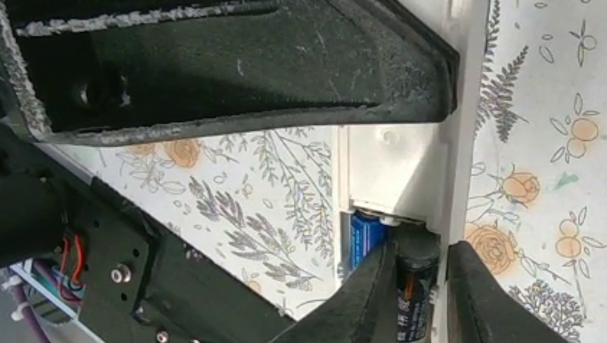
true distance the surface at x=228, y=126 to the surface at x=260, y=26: 2.1cm
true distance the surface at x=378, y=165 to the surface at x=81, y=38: 6.4cm
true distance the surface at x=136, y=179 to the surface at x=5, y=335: 23.1cm
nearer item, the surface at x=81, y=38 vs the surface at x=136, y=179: the surface at x=81, y=38
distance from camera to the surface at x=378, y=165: 13.6cm
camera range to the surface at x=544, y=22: 28.5cm
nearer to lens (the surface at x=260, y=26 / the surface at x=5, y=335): the surface at x=260, y=26
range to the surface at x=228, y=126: 12.8cm
